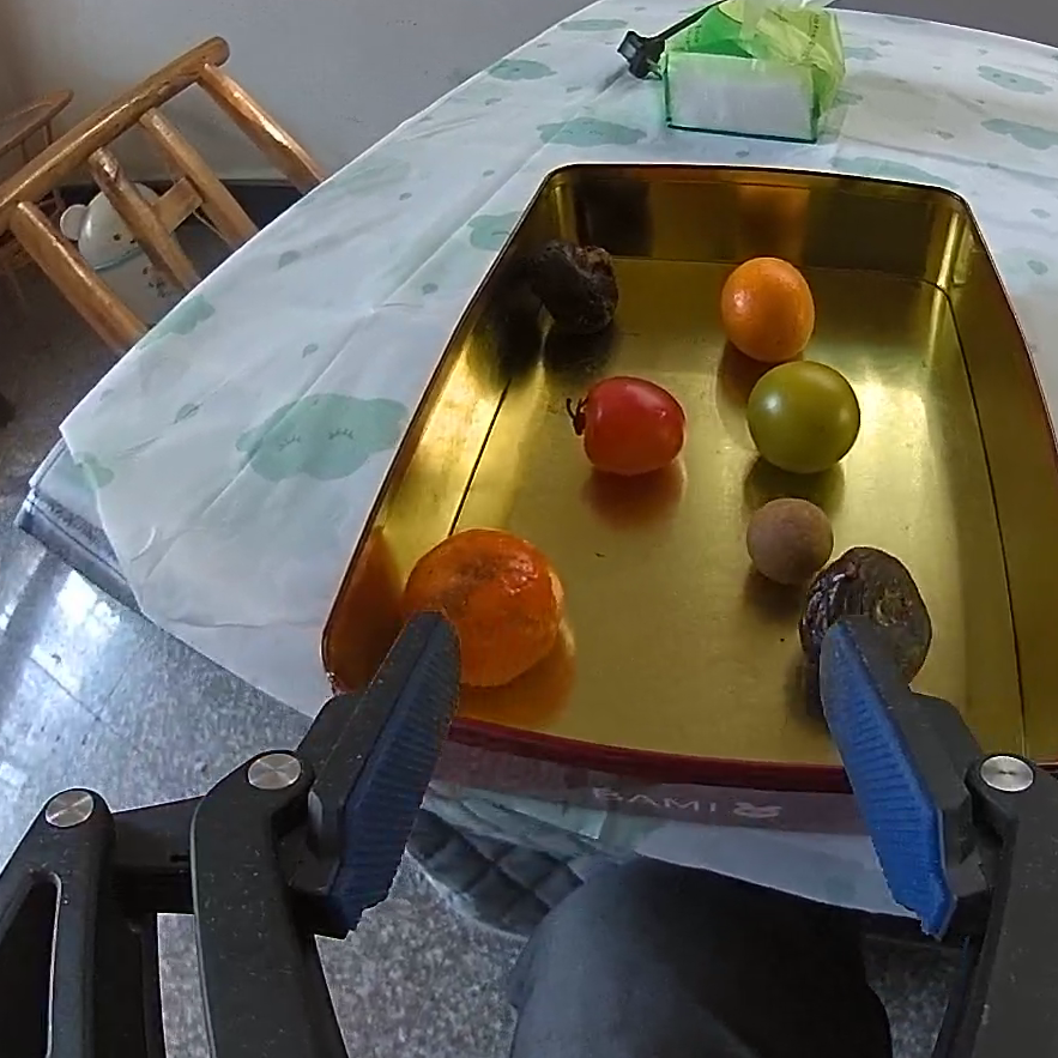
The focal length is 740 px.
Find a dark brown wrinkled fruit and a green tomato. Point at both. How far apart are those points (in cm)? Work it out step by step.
Dark brown wrinkled fruit: pixel (863, 582), depth ~ 17.8 cm
Green tomato: pixel (803, 409), depth ~ 22.1 cm
Difference in the image plane ~ 4.6 cm
Depth difference = 22.1 - 17.8 = 4.3 cm
Straight-line distance = sqrt(difference in the image plane**2 + depth difference**2) = sqrt(4.6**2 + 4.3**2) = 6.3 cm
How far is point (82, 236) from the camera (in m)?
1.174
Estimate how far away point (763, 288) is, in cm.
26.0
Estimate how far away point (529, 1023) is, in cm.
18.7
